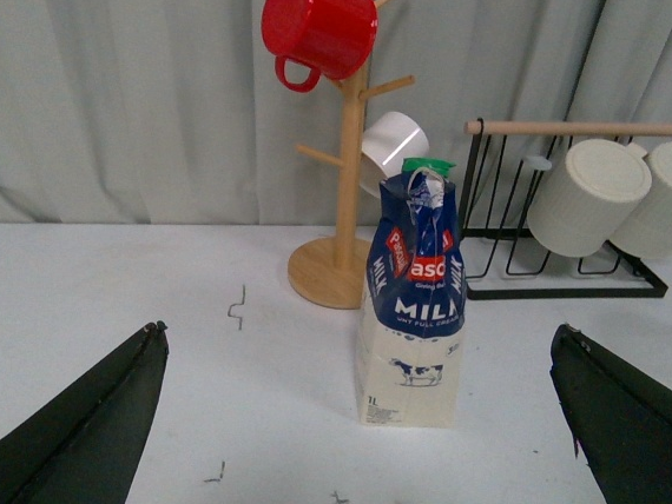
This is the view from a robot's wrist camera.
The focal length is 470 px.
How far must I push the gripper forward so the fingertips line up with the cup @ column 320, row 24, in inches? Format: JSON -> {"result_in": 11.7}
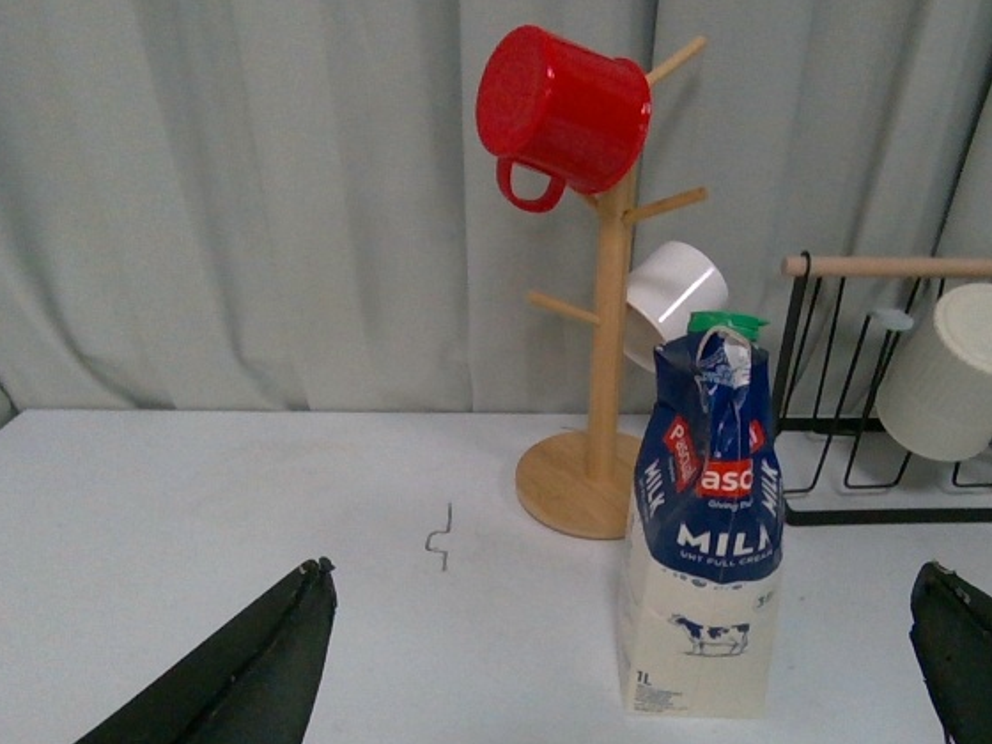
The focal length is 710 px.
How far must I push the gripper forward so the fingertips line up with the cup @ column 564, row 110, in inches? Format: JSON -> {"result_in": 11.7}
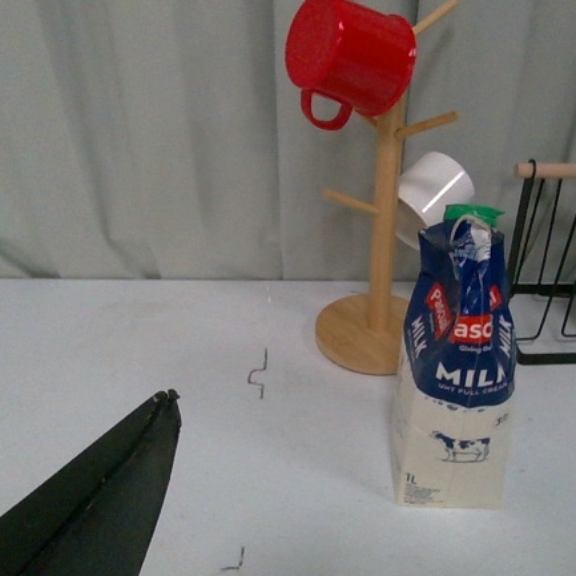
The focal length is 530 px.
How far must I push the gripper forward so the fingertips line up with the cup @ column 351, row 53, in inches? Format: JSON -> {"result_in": 11.7}
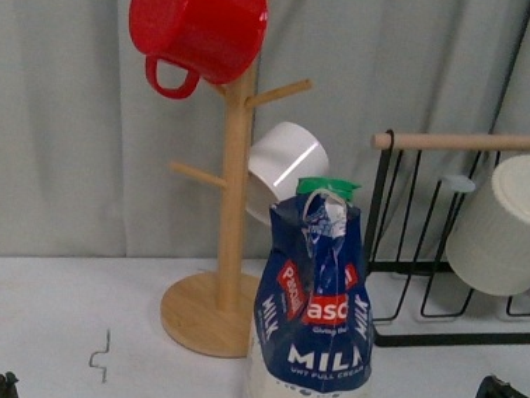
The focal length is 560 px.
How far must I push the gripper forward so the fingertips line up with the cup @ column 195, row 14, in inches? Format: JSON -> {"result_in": 11.6}
